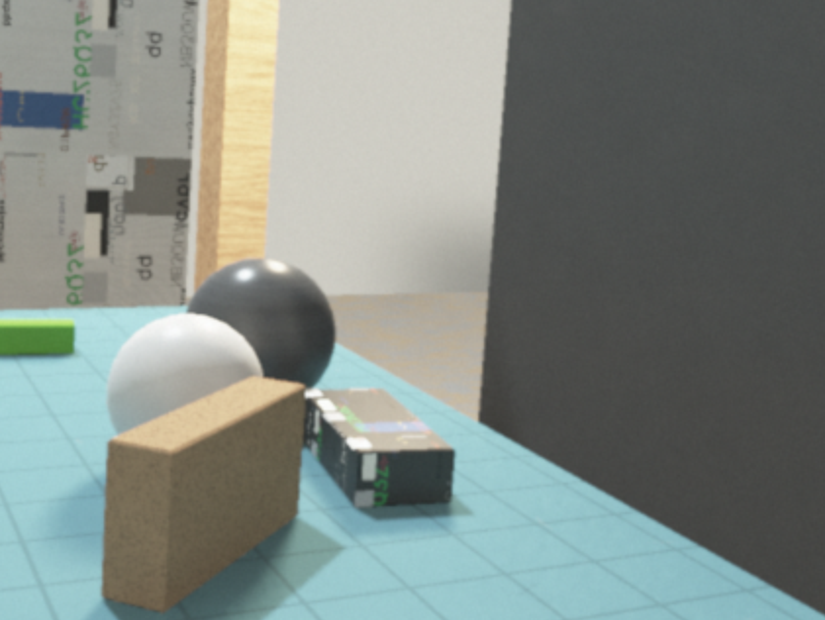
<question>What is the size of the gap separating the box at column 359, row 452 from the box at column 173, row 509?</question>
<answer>0.8 inches.</answer>
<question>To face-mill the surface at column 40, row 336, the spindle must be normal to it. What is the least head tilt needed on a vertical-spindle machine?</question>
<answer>89 deg.</answer>
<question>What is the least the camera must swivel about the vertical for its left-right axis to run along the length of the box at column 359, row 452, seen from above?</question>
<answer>71 deg.</answer>
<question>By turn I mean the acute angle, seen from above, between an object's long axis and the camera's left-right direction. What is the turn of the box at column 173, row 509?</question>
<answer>70 deg.</answer>
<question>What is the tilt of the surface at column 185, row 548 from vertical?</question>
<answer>0 deg.</answer>
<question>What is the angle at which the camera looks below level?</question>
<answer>11 deg.</answer>
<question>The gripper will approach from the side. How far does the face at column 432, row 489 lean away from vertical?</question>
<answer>0 deg.</answer>
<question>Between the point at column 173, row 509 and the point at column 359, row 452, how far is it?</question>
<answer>3.9 inches.</answer>
